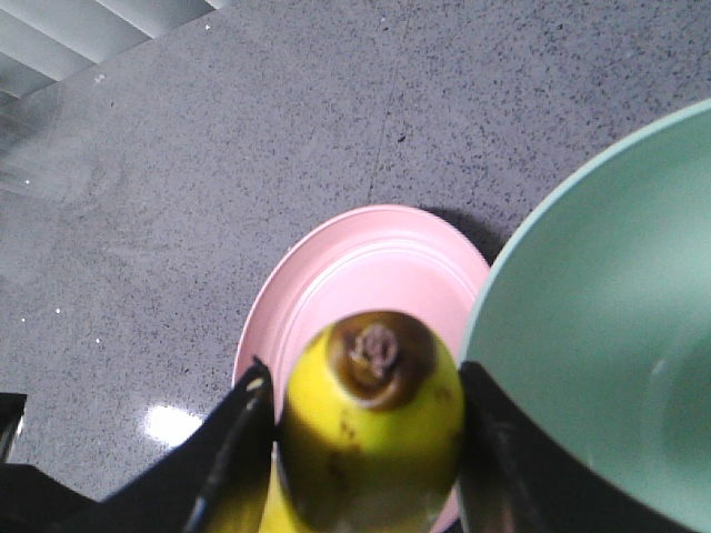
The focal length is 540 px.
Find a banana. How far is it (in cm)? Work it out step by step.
Pixel: (371, 426)
Edge pixels: (282, 413), (461, 442)
Apparent size = sqrt((461 - 282)^2 + (442 - 413)^2) = 181 px
Physical size: about 3.2 cm
Depth = focal length * physical size / apparent size = 540 * 3.2 / 181 = 9.5 cm
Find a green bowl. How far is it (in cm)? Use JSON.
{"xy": [591, 322], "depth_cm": 21.7}
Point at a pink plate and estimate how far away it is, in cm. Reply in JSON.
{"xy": [393, 258], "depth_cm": 33.6}
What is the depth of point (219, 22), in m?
0.62
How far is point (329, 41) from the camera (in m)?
0.47
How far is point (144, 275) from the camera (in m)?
0.54
